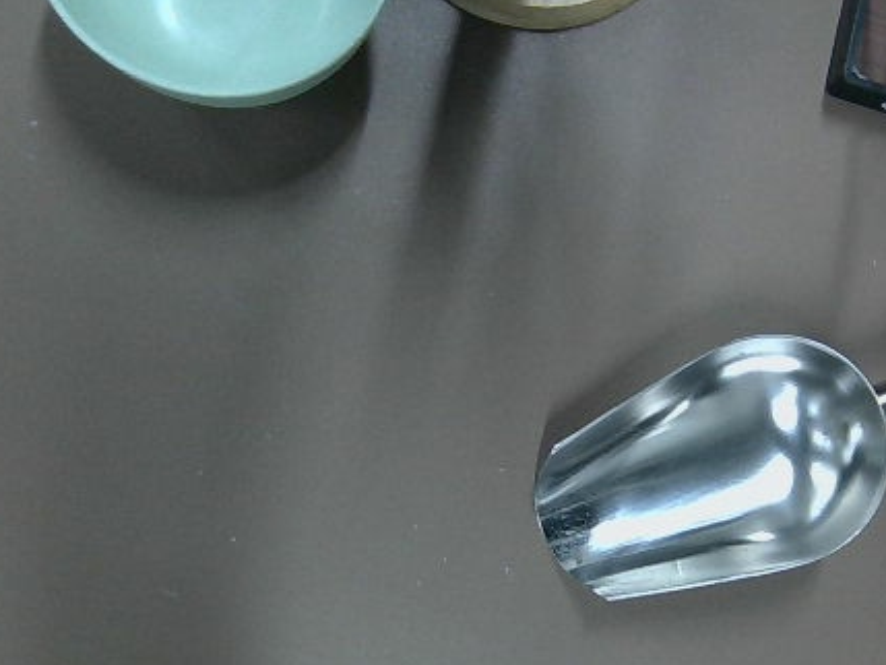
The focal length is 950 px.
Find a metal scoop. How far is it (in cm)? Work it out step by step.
Location: (746, 465)
Opposite edges: (786, 337), (838, 548)
Span in pixels = √((838 - 786)² + (548 - 337)²) = 217 px
True span ≈ 9.1 cm
Depth = focal length · true span / span in pixels = 950 · 9.1 / 217 = 39.8 cm
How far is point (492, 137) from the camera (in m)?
0.424
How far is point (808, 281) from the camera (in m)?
0.445
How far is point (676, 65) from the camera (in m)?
0.442
